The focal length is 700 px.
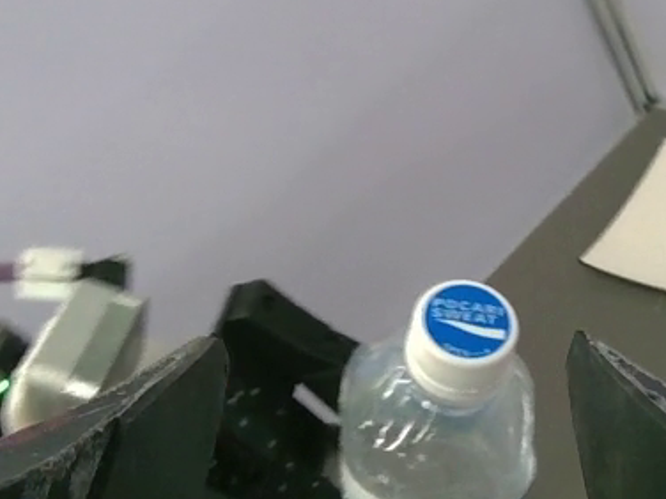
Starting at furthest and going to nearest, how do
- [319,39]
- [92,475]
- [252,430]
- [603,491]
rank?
[319,39], [252,430], [603,491], [92,475]

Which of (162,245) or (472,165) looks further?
(472,165)

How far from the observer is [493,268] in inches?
38.20

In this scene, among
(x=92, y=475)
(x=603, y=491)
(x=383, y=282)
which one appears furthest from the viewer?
(x=383, y=282)

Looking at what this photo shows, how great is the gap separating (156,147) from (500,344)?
0.610 m

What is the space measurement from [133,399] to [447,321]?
103 millimetres

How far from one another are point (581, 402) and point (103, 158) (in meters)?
0.661

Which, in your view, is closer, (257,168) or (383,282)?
(257,168)

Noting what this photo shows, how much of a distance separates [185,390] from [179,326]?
70.5 centimetres

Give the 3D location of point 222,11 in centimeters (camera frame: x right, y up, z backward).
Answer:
(-11.0, 24.1, -72.0)

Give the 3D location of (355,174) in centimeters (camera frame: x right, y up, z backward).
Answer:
(2.8, 9.0, -83.9)

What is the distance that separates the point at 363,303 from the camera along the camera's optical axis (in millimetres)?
896

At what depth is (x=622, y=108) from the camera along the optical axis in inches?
38.68

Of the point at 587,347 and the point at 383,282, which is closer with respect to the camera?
the point at 587,347

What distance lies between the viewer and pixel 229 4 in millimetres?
721

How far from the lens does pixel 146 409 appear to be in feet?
0.344

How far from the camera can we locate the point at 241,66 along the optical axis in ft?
2.446

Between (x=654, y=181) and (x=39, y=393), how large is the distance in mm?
777

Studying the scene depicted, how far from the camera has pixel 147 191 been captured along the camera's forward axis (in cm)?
74.8

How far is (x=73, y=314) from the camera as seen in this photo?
0.233m

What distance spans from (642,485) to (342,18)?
0.736m

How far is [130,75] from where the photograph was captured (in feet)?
2.316

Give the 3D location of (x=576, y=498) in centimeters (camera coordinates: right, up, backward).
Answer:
(22.7, -23.3, -62.4)
